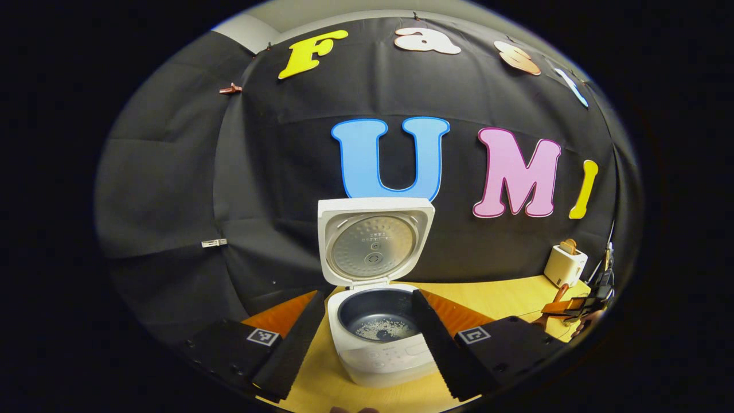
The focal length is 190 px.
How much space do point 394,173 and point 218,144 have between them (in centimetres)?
66.9

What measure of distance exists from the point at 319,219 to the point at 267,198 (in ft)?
1.435

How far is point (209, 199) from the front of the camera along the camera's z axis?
0.482 meters

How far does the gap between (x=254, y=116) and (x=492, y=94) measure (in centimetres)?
84.4

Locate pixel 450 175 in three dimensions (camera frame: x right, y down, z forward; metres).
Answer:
(0.236, -0.113, 0.464)

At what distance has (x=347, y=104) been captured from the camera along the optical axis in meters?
0.463

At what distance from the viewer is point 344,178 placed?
0.532 meters

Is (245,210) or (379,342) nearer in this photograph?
(379,342)

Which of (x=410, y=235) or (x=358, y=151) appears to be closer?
(x=410, y=235)

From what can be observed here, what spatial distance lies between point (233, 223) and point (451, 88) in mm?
899

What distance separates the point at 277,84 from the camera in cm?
47.9

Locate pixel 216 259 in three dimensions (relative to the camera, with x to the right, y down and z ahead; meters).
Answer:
(-0.544, 0.201, 0.485)

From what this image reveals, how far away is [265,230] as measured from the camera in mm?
639

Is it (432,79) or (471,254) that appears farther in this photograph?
(471,254)

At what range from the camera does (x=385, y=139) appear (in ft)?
1.552

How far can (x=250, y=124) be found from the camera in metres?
0.544

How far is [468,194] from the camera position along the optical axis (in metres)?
0.469

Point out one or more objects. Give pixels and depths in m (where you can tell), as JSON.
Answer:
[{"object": "rice cooker", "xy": [381, 332], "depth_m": 0.360}, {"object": "wooden desk", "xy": [505, 295], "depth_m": 0.474}, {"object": "toaster", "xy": [564, 264]}]
